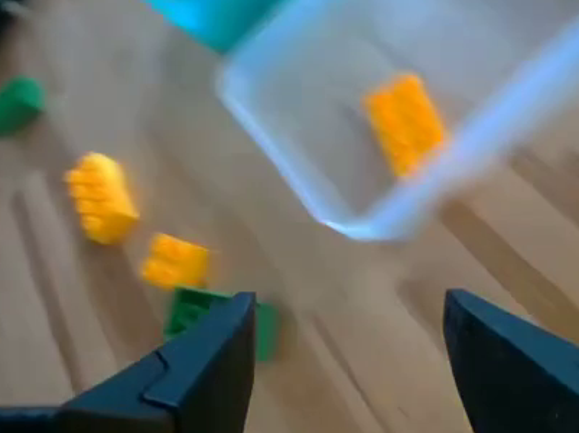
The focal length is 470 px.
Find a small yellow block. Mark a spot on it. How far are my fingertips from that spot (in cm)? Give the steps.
Where the fingertips would meet: pixel (356, 309), depth: about 10.9 cm
Small yellow block: pixel (94, 179), depth: about 34.5 cm
Forward = object depth - fingertip depth = 34.5 - 10.9 = 23.6 cm
Right of the fingertips: about -17.1 cm
Down from the fingertips: about -5.6 cm
Distance = sqrt(forward^2 + right^2 + down^2) = sqrt(23.6^2 + (-17.1)^2 + (-5.6)^2) = 29.7 cm
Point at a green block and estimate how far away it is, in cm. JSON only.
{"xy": [15, 106], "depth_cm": 42.9}
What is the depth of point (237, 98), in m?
0.268
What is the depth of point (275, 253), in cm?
28.8
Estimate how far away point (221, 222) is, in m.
0.312
